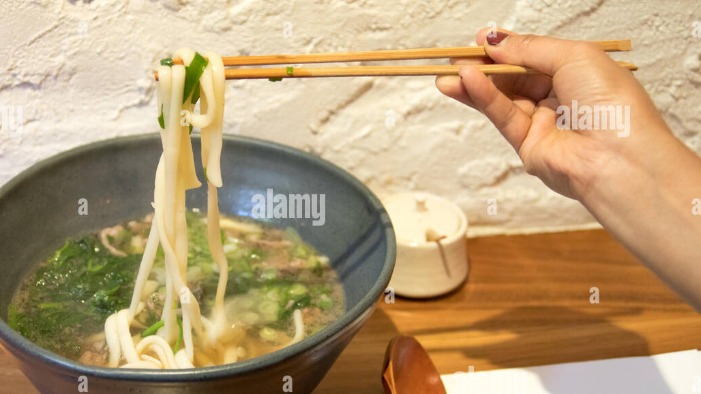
Operator: length the pair of chopsticks at (384, 69) please
Robot: 0.221 m
Operator: How far is the white ceramic pot at (427, 244) from the pair of chopsticks at (384, 69)?
Robot: 0.142 m
Operator: Checking: how far is the pair of chopsticks at (384, 69) from my camera right now?
Robot: 0.503 m
